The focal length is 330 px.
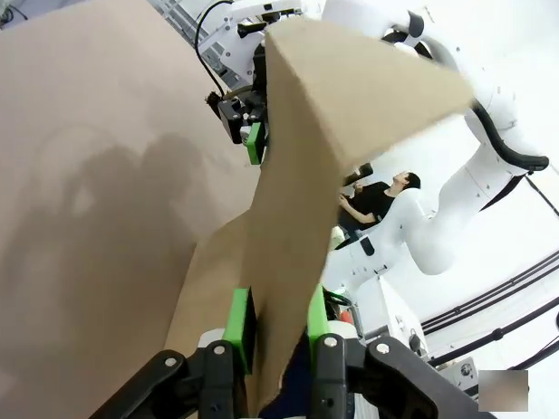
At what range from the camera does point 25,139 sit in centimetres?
21.5

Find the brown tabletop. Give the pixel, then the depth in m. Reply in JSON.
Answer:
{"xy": [87, 220], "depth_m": 0.245}

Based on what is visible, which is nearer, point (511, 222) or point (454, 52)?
point (454, 52)

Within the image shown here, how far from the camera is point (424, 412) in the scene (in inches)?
2.92

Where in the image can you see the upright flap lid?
(294,201)

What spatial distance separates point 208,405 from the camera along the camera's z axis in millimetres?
81

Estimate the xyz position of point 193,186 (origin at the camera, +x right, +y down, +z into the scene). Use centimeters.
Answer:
(-11.1, -2.9, 41.1)

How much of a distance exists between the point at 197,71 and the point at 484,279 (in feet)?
8.42

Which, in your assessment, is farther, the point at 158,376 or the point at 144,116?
the point at 144,116

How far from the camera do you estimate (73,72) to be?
0.30 m

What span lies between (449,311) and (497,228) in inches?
33.40

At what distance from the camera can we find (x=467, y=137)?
322.3cm

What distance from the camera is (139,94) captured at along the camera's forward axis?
0.40m

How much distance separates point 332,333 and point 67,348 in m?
0.18

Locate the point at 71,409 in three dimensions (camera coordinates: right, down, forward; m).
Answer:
(-0.134, 0.128, 0.151)

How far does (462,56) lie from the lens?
471 mm

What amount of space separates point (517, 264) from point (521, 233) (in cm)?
28.9

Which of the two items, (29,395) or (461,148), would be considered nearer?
(29,395)

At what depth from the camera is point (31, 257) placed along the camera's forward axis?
183mm
